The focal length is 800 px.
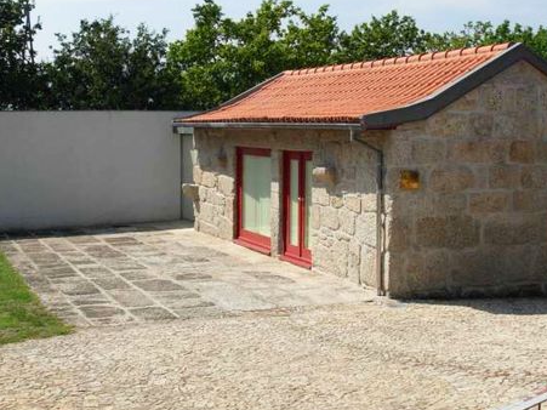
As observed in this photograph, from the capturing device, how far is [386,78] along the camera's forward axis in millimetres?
12744

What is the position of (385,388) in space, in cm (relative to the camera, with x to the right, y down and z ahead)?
(94, 155, 677)

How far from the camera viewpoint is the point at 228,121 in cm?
1422

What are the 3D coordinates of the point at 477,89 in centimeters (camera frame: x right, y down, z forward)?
(270, -153, 1058)

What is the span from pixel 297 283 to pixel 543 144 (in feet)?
12.9

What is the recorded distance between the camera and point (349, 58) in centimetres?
2998

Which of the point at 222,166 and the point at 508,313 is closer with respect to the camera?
the point at 508,313

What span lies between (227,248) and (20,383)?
805cm

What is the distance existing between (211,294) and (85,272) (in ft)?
8.47

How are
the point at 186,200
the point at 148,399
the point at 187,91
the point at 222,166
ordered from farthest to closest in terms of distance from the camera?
the point at 187,91 → the point at 186,200 → the point at 222,166 → the point at 148,399

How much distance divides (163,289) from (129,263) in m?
2.18

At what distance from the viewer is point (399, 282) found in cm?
1036

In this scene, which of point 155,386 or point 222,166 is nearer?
point 155,386

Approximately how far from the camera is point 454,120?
34.3 ft

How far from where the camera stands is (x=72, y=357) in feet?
24.8

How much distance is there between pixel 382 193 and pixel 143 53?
16.8 metres

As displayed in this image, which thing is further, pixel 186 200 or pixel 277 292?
pixel 186 200

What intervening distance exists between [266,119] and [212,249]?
118 inches

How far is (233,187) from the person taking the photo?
15132 mm

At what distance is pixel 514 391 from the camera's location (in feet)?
22.1

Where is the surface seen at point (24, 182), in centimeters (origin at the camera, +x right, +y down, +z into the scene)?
(-536, -48, 1709)

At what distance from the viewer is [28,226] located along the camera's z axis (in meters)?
17.2

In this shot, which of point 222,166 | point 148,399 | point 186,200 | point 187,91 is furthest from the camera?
point 187,91
